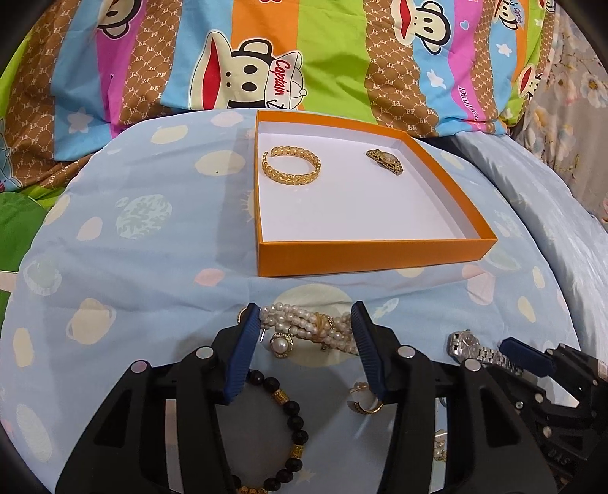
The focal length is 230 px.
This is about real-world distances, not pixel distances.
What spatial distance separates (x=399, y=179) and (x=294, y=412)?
24.8 cm

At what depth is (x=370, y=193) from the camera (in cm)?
21.5

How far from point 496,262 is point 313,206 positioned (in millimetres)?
205

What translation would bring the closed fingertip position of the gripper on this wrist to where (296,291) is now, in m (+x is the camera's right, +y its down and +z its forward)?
(-0.004, -0.009, 0.005)

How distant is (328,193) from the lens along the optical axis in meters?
0.202

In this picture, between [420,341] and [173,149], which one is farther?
[173,149]

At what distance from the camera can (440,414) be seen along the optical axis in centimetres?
9.6

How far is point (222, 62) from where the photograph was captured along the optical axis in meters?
0.290

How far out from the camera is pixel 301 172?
0.702ft

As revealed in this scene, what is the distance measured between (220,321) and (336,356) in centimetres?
6.6

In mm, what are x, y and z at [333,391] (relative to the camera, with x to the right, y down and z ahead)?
(16, 75, 104)

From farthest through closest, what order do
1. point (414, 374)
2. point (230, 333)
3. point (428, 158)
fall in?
point (428, 158), point (230, 333), point (414, 374)

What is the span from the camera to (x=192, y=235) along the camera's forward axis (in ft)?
0.495

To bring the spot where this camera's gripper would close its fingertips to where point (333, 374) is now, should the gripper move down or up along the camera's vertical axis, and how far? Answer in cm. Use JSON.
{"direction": "down", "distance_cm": 3.3}

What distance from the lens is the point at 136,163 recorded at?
0.642ft

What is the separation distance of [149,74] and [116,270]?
0.423 meters

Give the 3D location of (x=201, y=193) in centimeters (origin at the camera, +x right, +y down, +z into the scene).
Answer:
(-8.5, -4.5, 17.9)

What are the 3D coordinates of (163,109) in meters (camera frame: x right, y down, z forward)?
(-0.253, -0.248, 0.313)

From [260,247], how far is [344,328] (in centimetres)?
6.3

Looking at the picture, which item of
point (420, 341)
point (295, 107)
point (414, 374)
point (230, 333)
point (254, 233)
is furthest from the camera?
point (295, 107)

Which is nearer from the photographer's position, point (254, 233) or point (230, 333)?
point (230, 333)

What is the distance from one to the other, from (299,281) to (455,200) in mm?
196

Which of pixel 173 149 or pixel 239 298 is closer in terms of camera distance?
pixel 239 298

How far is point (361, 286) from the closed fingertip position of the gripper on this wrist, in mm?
41

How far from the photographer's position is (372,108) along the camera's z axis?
0.408 metres

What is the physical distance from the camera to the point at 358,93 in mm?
389

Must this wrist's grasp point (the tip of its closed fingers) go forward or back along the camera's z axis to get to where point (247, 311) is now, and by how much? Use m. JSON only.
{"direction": "back", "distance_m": 0.020}
